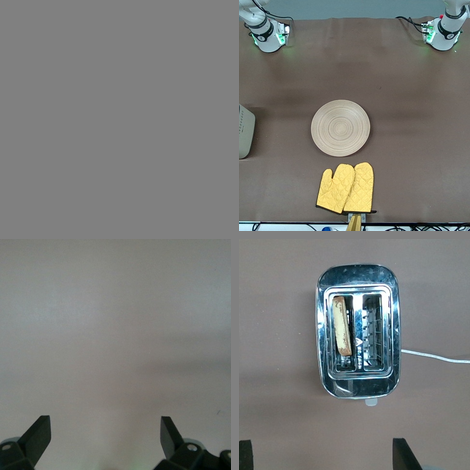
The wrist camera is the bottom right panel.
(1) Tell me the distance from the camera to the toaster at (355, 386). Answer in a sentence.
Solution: The toaster at (355, 386) sits about 17.7 inches away.
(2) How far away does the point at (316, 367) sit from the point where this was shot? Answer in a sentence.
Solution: I'd estimate 24.3 inches.
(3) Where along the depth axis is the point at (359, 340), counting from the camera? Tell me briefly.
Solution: Approximately 17.2 inches.
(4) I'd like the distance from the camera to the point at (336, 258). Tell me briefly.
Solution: Estimated at 23.3 inches.
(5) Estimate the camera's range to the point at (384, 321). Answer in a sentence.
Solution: I'd say 17.3 inches.
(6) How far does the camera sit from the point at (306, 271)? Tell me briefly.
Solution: About 23.3 inches.
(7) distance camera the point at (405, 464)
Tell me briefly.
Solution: About 4.7 inches.
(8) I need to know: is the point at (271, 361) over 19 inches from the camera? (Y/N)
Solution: Y
